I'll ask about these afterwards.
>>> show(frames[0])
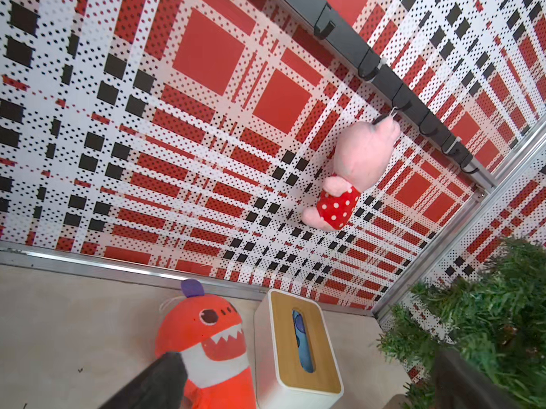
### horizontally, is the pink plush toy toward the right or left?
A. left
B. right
B

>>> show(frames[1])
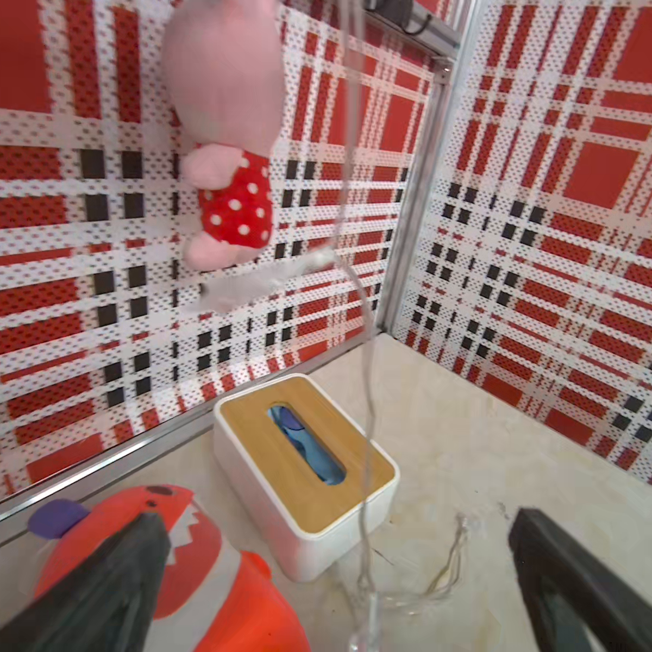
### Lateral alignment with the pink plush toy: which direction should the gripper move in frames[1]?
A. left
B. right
A

